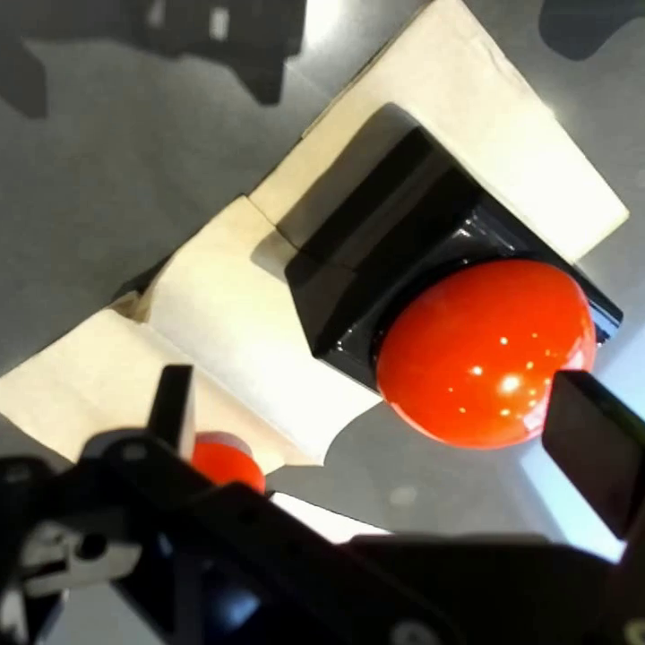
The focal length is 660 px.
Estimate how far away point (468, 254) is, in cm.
25.0
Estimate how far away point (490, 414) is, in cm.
25.2
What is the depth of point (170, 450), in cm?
11.8
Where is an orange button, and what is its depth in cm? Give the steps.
Location: (496, 328)
Edges: (423, 432), (553, 267)
Apparent size = √((553 − 423)² + (432 − 267)²) = 210 px
Physical size ≈ 8.1 cm
Distance from the camera = focal length × physical size / apparent size = 660 × 8.1 / 210 = 25.5 cm
